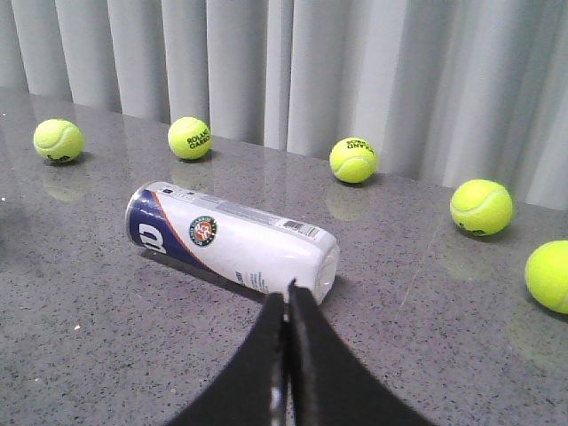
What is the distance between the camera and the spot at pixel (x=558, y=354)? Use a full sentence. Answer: In camera coordinates, the spot at pixel (x=558, y=354) has a depth of 14.5 inches.
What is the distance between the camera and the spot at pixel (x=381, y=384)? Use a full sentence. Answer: In camera coordinates, the spot at pixel (x=381, y=384) has a depth of 2.8 inches.
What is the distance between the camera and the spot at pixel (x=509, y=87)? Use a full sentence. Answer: In camera coordinates, the spot at pixel (x=509, y=87) has a depth of 23.3 inches.
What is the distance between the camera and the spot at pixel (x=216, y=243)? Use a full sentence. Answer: In camera coordinates, the spot at pixel (x=216, y=243) has a depth of 15.7 inches.
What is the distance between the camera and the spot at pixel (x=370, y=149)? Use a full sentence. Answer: In camera coordinates, the spot at pixel (x=370, y=149) has a depth of 25.4 inches.
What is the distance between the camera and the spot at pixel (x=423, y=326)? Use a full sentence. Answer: In camera coordinates, the spot at pixel (x=423, y=326) has a depth of 15.5 inches.
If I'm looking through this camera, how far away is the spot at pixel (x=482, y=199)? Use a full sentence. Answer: Looking through the camera, the spot at pixel (x=482, y=199) is about 20.0 inches away.
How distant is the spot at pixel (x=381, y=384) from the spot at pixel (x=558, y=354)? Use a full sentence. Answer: The distance separating the spot at pixel (x=558, y=354) and the spot at pixel (x=381, y=384) is roughly 14.9 inches.
